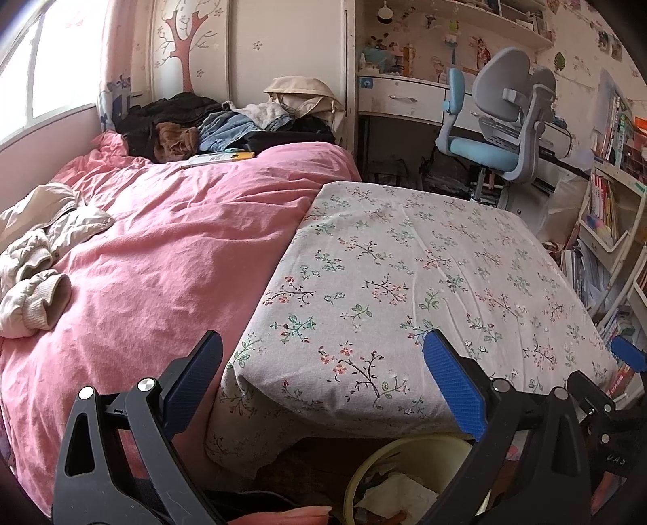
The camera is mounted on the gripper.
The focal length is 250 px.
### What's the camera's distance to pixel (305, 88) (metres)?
Somewhere near 0.840 m.

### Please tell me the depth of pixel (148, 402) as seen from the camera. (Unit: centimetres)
About 5.7 cm from the camera.

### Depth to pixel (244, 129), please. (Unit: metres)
0.822 m or so.

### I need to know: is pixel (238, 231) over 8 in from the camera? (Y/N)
Y

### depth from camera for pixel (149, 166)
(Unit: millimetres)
I'd estimate 734 mm.

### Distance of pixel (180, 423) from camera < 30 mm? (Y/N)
N

